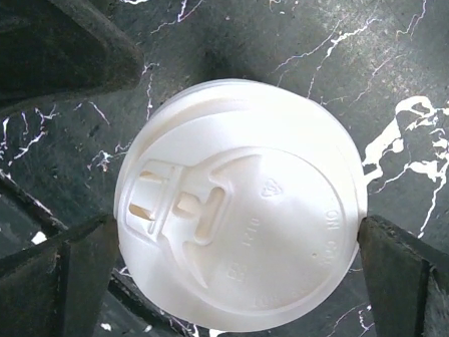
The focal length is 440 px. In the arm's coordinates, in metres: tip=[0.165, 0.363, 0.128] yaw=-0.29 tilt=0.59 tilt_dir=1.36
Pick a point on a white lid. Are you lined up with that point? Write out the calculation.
White lid: pixel (241, 208)
Where the gripper would land: (235, 223)
Gap right in the picture ≈ 0.003 m
Gap up in the picture ≈ 0.008 m
Picture right, in the arm's axes = (cos(yaw), sin(yaw)) = (cos(-0.29), sin(-0.29)) = (0.958, -0.286)
Picture up, in the arm's axes = (-sin(yaw), cos(yaw)) = (0.286, 0.958)
Move = gap right × picture right + gap up × picture up = 0.003 × (0.958, -0.286) + 0.008 × (0.286, 0.958) = (0.005, 0.007) m
Target = tip + move = (0.165, 0.363) + (0.005, 0.007) = (0.170, 0.370) m
Length of the move = √(0.005² + 0.007²) = 0.009 m
Lined up (within 0.02 m)? 0.009 < 0.02, so yes
